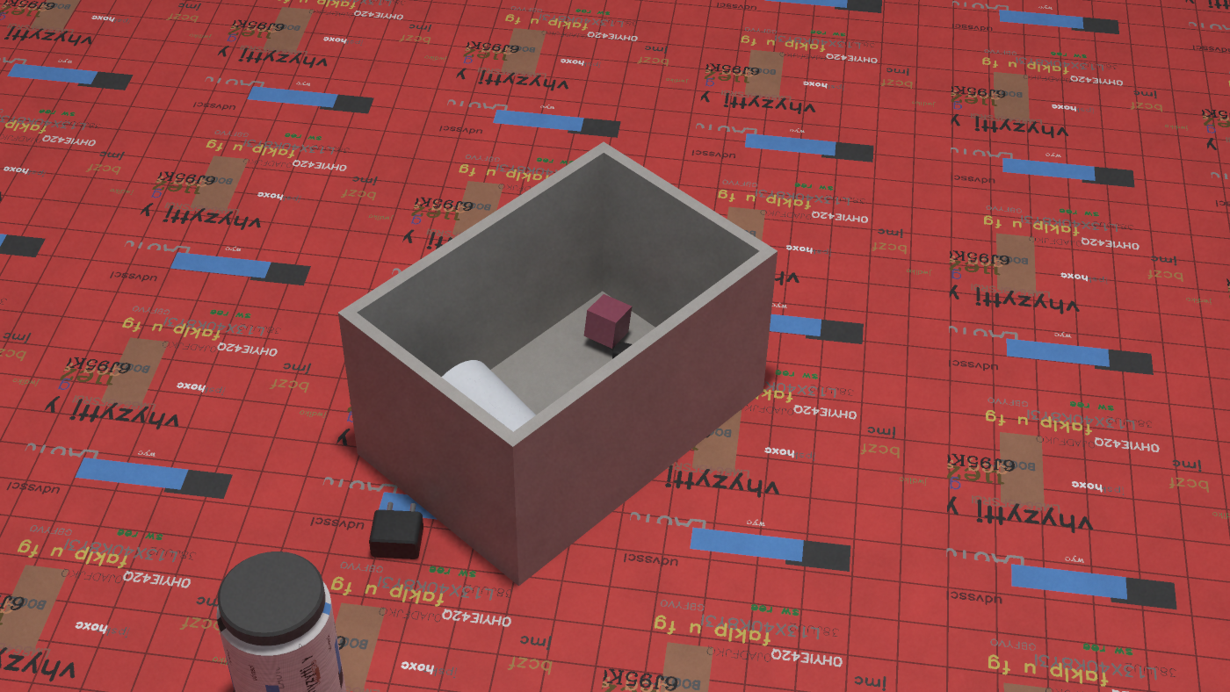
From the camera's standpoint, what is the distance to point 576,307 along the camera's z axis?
166.1 centimetres

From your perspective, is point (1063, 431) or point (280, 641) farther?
point (1063, 431)

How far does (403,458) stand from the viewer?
1.476 metres

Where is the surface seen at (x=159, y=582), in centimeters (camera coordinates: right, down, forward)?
(-36.6, 19.0, 144.2)

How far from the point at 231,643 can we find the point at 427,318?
35.0 centimetres

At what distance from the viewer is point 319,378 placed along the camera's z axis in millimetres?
1602

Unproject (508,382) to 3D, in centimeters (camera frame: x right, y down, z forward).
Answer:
(-9.5, 3.2, 159.7)

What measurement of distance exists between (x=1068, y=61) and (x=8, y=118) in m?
1.123

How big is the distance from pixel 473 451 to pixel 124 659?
0.317m

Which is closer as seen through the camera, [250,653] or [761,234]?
[250,653]

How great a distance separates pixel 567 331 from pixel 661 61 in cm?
42.5

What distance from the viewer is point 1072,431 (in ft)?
5.143

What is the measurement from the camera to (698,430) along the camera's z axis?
5.050 ft

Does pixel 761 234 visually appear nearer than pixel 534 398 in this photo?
No

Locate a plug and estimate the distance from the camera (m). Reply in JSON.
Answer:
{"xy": [396, 533], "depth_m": 1.450}

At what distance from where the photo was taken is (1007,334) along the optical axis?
1.651m

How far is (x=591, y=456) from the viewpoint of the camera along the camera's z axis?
142.1 cm

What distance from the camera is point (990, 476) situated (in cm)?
153.1
